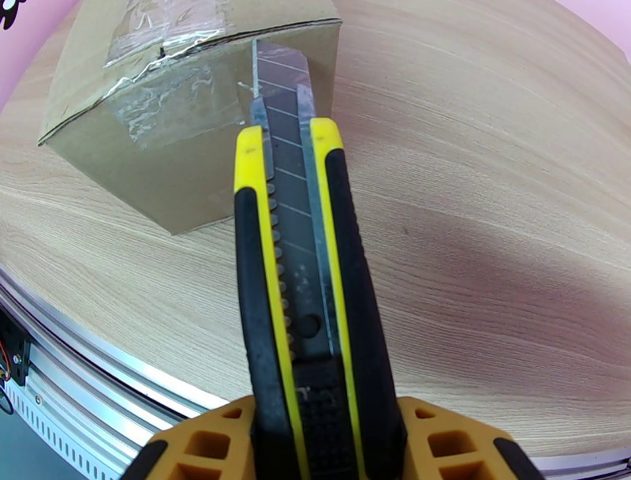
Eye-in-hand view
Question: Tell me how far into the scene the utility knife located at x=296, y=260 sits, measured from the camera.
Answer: About 3.1 in.

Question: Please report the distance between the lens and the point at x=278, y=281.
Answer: About 3.0 in.

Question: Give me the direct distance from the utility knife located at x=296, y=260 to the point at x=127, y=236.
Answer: About 9.5 in.

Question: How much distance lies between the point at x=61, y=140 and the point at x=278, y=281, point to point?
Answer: About 4.9 in.

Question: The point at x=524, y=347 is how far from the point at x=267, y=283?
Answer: About 10.0 in.

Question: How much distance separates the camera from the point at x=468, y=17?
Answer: About 12.0 in.

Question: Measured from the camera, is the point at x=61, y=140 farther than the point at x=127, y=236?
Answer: No.

